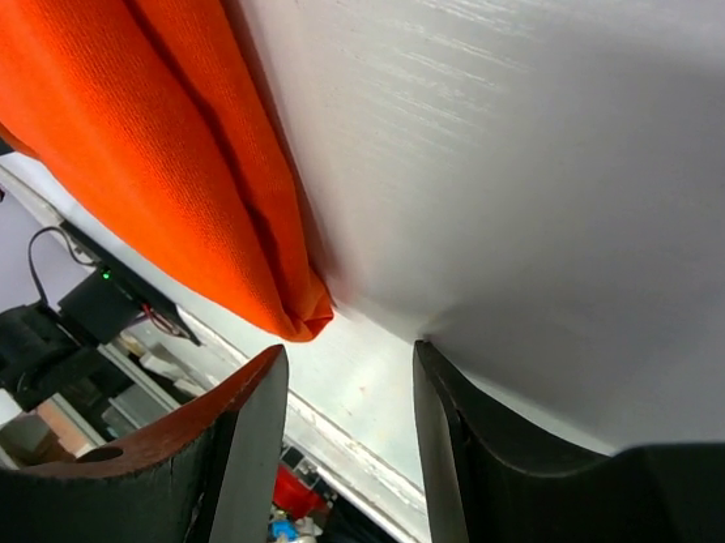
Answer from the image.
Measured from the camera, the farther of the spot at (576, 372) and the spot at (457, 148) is the spot at (576, 372).
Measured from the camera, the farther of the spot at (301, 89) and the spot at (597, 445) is the spot at (597, 445).
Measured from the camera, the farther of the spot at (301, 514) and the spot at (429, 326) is the spot at (301, 514).
